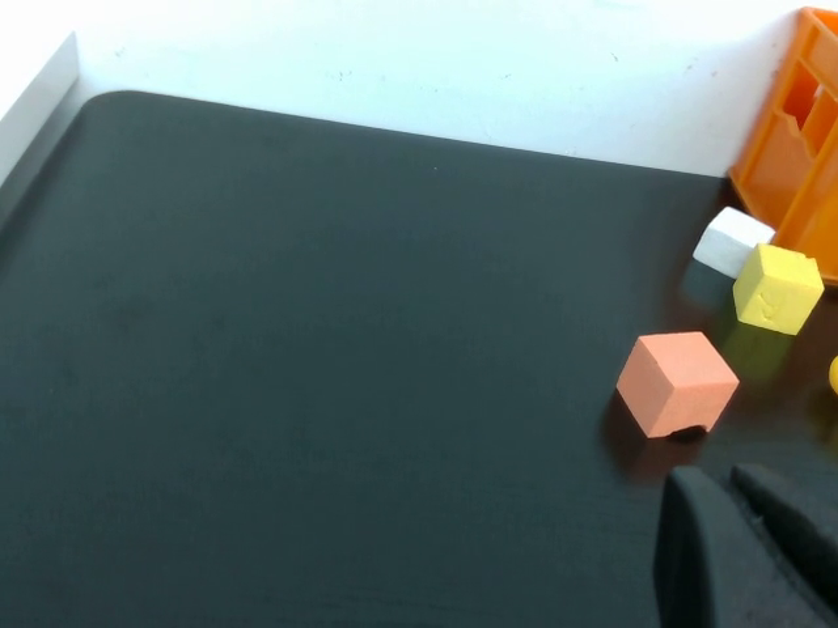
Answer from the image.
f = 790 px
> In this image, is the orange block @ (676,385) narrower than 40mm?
No
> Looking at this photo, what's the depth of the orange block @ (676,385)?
38.5cm
